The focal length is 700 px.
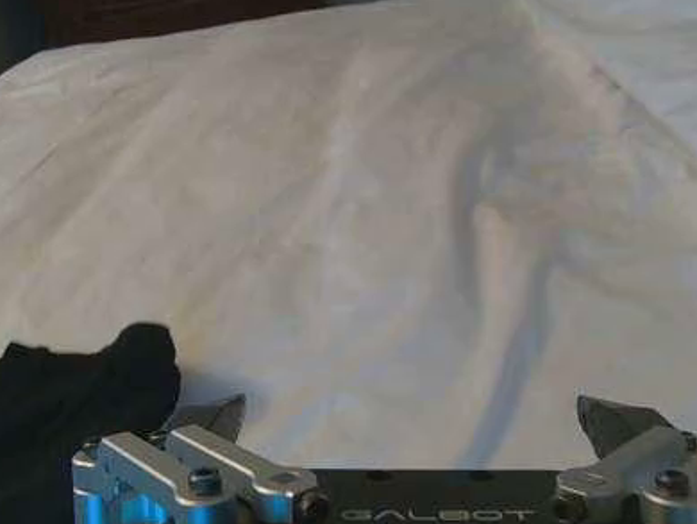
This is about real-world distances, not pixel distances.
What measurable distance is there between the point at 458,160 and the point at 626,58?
0.240 meters

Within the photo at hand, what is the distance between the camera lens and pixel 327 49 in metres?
1.123

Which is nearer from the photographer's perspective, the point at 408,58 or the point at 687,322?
the point at 687,322

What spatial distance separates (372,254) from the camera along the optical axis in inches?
21.83

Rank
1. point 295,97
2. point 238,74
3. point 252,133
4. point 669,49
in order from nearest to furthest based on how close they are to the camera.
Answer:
point 669,49 < point 252,133 < point 295,97 < point 238,74

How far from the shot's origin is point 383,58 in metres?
0.985

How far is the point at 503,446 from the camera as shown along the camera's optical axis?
38.3 cm

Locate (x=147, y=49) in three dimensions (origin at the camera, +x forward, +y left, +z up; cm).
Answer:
(135.6, 38.7, 41.1)

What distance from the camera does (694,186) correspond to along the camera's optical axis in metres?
0.573

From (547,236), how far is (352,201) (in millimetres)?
180

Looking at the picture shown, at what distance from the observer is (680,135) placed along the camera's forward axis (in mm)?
591

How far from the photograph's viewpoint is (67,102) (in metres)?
1.115

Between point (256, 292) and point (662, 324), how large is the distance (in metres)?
0.296

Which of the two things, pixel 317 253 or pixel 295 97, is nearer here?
pixel 317 253

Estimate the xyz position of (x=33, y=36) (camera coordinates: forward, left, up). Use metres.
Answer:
(3.138, 1.401, 1.004)

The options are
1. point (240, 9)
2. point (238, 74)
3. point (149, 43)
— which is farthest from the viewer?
point (240, 9)

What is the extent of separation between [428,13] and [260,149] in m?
0.624

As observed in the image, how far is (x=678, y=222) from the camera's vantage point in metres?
0.535

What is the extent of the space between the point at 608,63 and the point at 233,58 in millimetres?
643

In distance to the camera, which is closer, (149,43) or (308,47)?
(308,47)

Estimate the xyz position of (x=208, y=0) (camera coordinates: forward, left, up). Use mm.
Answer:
(2839, 568, 1061)

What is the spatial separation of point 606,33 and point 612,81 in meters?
0.067

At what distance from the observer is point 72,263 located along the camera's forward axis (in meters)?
0.655
